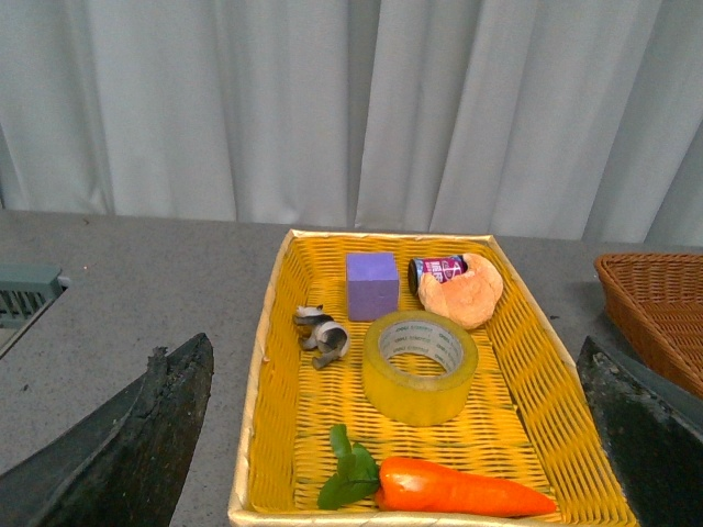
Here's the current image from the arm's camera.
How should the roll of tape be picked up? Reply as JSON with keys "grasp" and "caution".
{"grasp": "Pinch the ring wall with one finger inside the hole and one outside", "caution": "Avoid bumping the items close around it"}

Please report the distance between the lens and the spot at column 529, row 71.
It's 60.7 cm away.

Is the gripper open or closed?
The gripper is open.

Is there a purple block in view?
Yes, there's a purple block.

